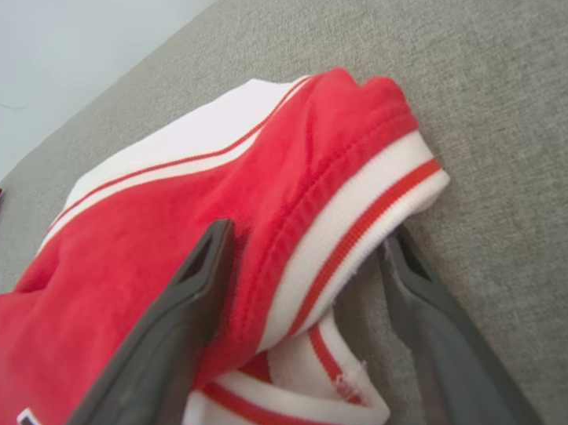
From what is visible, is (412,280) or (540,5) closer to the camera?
(412,280)

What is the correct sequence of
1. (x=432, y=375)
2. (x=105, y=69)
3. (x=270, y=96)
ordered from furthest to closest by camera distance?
(x=105, y=69) → (x=270, y=96) → (x=432, y=375)

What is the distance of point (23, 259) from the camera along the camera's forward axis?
28.8 centimetres

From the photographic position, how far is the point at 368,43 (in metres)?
0.150

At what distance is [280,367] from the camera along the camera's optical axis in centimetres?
9.7

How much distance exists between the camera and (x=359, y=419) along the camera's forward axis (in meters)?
0.089

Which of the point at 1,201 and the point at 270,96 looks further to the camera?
the point at 1,201

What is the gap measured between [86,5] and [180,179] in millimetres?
452

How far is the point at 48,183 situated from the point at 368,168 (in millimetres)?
320

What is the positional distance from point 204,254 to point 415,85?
0.090m

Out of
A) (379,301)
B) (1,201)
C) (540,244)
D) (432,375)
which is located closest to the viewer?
(432,375)

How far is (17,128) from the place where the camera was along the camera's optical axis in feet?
2.137

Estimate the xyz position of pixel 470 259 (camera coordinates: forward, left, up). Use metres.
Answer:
(0.098, -0.049, -0.012)

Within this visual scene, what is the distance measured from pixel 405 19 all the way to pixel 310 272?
11.0 cm

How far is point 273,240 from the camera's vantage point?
0.094 metres

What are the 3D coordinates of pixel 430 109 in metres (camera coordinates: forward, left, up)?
(0.120, -0.048, 0.034)

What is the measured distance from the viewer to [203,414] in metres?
0.092

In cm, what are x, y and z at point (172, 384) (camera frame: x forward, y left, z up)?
(7.1, 1.9, -3.0)

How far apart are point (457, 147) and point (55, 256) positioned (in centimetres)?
13.8

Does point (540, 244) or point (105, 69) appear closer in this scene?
point (540, 244)

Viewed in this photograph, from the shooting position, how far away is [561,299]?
83mm

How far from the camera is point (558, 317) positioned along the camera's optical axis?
0.083 metres
